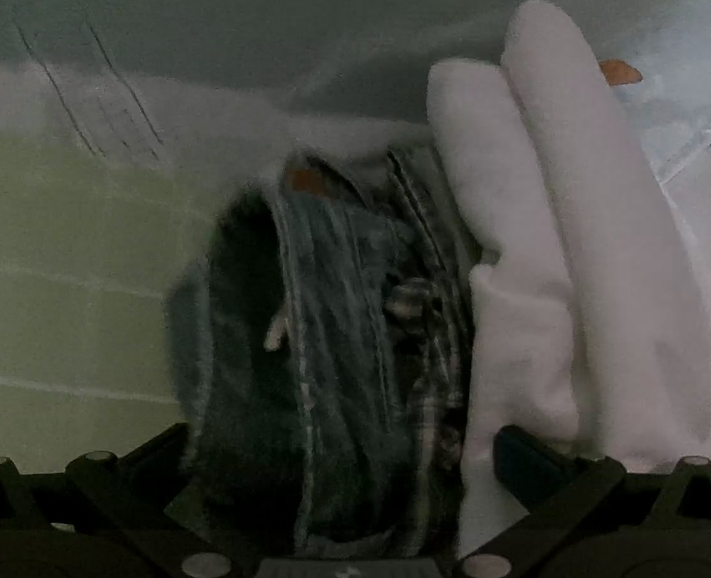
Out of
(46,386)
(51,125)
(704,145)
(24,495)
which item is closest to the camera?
(24,495)

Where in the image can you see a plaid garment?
[423,337]

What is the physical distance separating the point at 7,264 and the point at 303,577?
16.1 centimetres

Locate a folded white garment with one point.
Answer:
(557, 249)

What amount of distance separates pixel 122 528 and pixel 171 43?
0.915 feet

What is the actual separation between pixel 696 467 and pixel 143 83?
0.309 metres

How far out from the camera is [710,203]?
276mm

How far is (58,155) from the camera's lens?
0.183 metres

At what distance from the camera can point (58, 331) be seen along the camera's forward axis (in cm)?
14.5

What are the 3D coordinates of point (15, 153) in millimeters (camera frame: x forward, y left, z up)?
(168, 155, 63)

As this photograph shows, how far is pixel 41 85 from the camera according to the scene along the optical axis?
19.4 cm

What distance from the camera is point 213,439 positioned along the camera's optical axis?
0.368 feet

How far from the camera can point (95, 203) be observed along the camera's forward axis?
18.4cm

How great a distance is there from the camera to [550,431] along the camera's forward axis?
12.0 cm

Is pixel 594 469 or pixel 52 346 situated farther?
pixel 52 346

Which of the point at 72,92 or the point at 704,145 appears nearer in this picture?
the point at 72,92

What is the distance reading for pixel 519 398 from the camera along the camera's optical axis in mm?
124

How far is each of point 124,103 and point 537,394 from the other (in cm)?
24.8

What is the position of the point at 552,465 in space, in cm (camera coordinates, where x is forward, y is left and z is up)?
(10.0, -4.7, -4.2)
